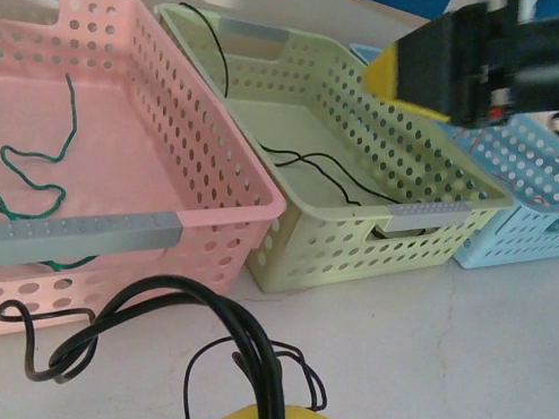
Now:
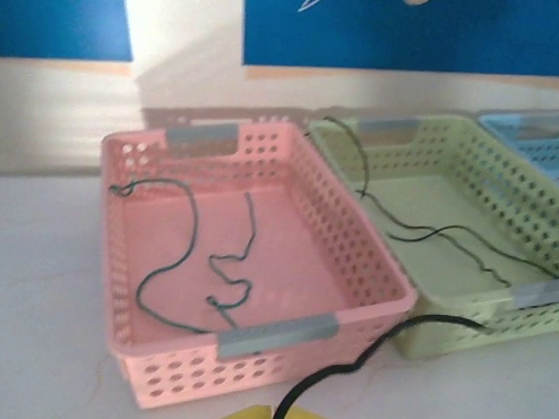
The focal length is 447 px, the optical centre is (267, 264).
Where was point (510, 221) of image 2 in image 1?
[375, 156]
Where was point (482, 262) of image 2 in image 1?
[347, 194]
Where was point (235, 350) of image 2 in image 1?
[12, 256]
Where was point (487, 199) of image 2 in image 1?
[352, 133]
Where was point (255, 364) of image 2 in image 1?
[54, 287]
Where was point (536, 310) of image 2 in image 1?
[406, 241]
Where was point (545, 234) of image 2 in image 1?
[409, 170]
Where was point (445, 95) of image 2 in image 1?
[317, 13]
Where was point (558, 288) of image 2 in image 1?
[434, 211]
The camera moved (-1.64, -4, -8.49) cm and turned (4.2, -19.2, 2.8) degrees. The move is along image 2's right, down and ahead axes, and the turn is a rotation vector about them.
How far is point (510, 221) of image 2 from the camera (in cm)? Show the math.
Same point in image 1: (375, 156)
Lens distortion: small
With the camera's turn undone = (375, 156) rotated by (-4.2, 19.2, -2.8) degrees = (545, 167)
Disparity in y = 167 - 221 = -54 px
Pixels from centre = 167 - 264 = -97 px
Depth = (focal length × move down - pixels from centre × move ahead) / disparity = (447 × (-4) - (-97) × (-8.49)) / (-54) = (-1788 - 823.53) / (-54) = -2611.53 / (-54) = 48.4 cm
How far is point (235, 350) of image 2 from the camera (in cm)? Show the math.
Same point in image 1: (12, 256)
Lens distortion: small
With the camera's turn undone = (12, 256) rotated by (-4.2, 19.2, -2.8) degrees = (184, 296)
Disparity in y = 296 - 350 = -54 px
Pixels from centre = 296 - 264 = 32 px
Depth = (focal length × move down - pixels from centre × move ahead) / disparity = (447 × (-4) - 32 × (-8.49)) / (-54) = (-1788 - (-271.68)) / (-54) = -1516.32 / (-54) = 28.1 cm
